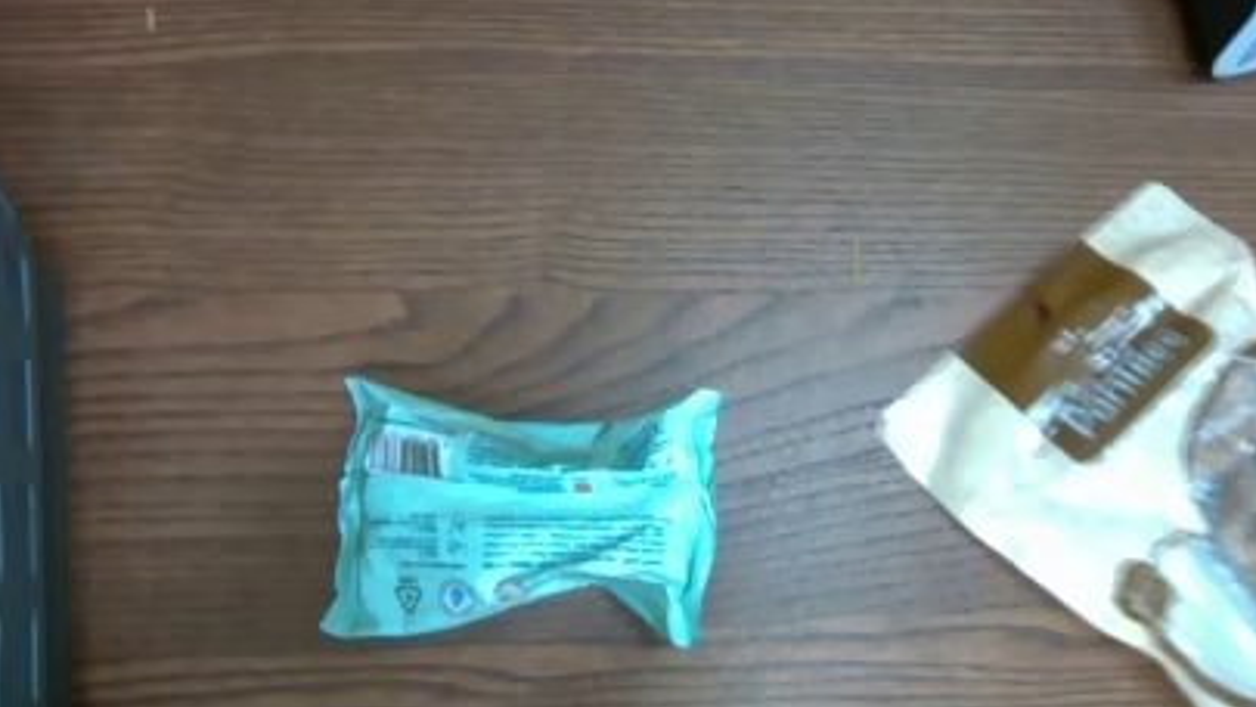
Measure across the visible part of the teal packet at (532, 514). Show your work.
Physical size ≈ 12.2 cm
Opposite edges: (340, 508), (715, 521)
Size in pixels = √((715 − 340)² + (521 − 508)²) = 375 px
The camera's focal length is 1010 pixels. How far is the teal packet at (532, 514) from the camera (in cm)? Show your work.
Depth = focal length × physical size / size in pixels = 1010 × 12.2 / 375 = 32.9 cm
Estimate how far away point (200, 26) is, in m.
0.35
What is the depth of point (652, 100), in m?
0.37
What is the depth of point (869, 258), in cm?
37.8
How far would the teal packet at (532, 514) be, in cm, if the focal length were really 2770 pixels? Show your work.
Depth = focal length × physical size / size in pixels = 2770 × 12.2 / 375 = 90.1 cm
